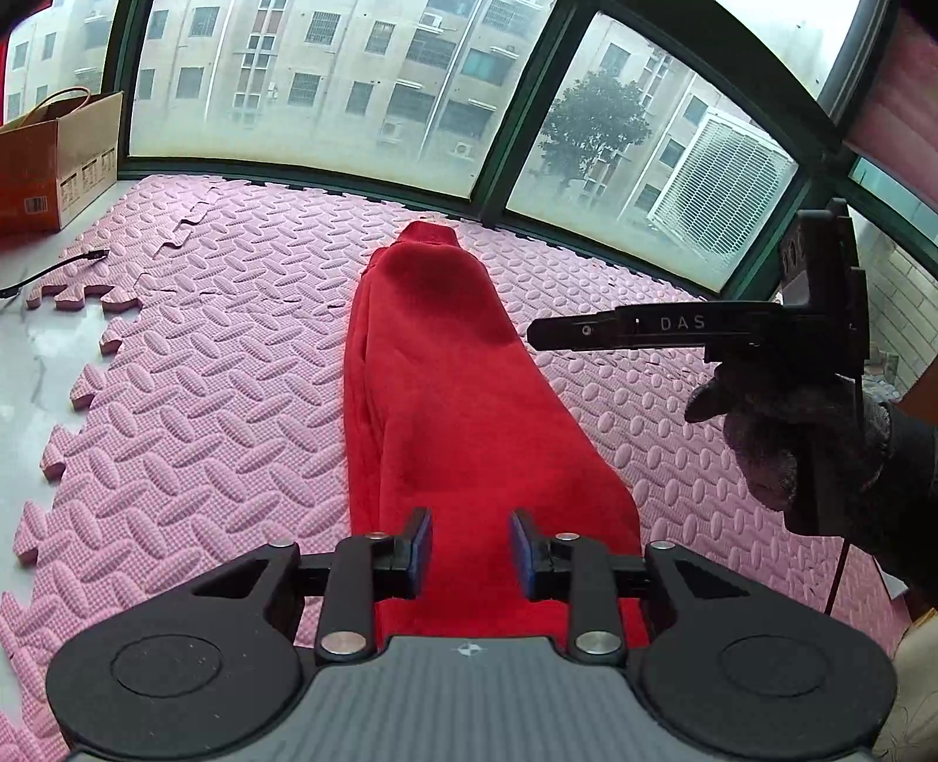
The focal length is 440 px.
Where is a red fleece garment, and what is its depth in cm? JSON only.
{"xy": [457, 427], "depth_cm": 24.9}
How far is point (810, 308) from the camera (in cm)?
16.0
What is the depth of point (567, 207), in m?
0.664
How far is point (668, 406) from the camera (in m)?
0.422
